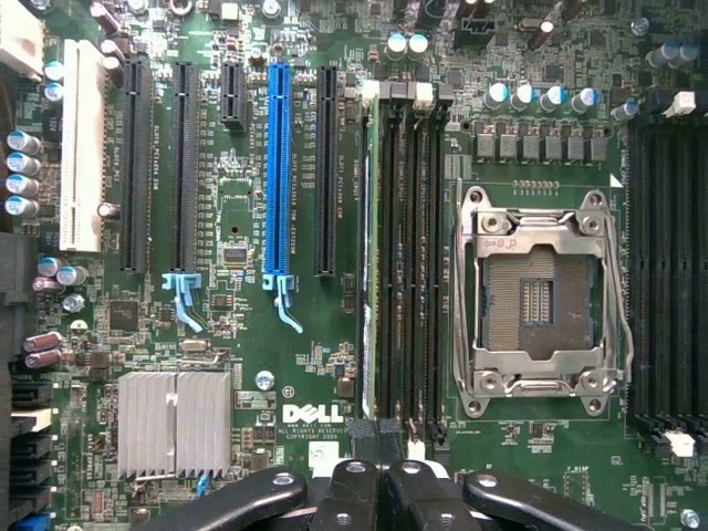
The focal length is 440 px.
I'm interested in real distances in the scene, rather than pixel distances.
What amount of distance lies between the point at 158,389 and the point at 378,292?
10.1 cm

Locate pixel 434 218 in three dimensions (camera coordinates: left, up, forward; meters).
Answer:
(-0.036, 0.023, 0.193)

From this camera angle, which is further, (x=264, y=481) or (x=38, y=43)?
(x=38, y=43)

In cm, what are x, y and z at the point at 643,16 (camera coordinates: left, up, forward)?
(-13.7, 12.0, 20.3)

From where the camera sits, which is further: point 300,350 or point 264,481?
point 300,350

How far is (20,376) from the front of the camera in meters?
0.185

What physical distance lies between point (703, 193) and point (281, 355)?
0.209 meters

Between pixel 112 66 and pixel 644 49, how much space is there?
9.42 inches

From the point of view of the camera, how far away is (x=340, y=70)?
0.641ft

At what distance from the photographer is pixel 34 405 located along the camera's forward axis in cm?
18.5

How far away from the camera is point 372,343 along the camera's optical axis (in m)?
0.168

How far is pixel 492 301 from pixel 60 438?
198mm

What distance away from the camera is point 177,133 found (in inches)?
7.33

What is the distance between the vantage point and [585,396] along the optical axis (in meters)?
0.196

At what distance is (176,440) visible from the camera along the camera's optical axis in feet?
0.595

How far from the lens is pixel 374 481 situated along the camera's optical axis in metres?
0.095

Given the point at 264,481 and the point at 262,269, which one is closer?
the point at 264,481

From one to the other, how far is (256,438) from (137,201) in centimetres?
11.3

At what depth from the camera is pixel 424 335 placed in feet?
0.631

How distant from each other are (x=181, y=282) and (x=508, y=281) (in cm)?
14.0

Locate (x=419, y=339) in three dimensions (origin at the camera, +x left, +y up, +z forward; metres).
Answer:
(-0.029, -0.030, 0.192)
